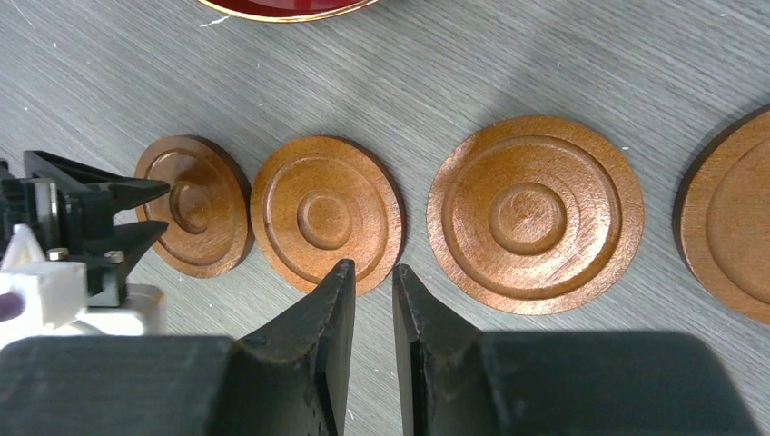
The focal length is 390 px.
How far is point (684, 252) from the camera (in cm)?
19.0
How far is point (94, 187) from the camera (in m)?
0.194
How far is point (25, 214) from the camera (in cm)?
16.3
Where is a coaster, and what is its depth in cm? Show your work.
Location: (536, 204)
Edge pixels: (428, 224), (642, 207)
Apparent size = sqrt((642 - 428)**2 + (224 - 207)**2) = 215 px
Real size ~ 10.7 cm
Distance from the camera = focal length * real size / apparent size = 390 * 10.7 / 215 = 19.4 cm
